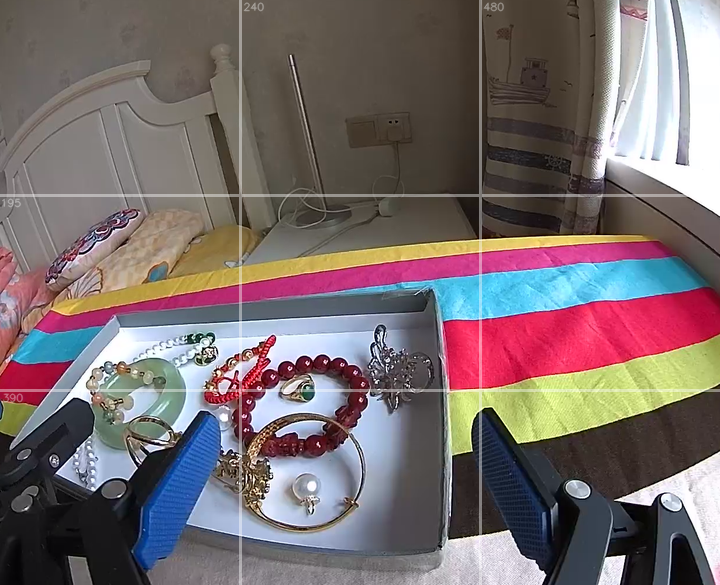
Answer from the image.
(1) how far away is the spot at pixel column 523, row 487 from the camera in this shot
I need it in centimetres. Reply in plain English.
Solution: Maybe 7.1 cm.
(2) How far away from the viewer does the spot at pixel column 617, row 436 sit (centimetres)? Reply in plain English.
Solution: About 14.6 cm.
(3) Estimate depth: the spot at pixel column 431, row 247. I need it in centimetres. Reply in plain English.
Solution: Depth: 36.5 cm.
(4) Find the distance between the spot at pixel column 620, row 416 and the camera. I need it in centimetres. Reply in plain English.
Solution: Roughly 15.5 cm.
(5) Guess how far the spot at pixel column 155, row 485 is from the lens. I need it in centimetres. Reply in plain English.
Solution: Maybe 6.6 cm.
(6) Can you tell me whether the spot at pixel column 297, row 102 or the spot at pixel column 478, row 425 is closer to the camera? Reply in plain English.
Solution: The spot at pixel column 478, row 425 is in front.
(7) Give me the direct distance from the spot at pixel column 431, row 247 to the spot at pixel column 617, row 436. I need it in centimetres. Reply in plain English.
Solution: They're about 25.9 cm apart.
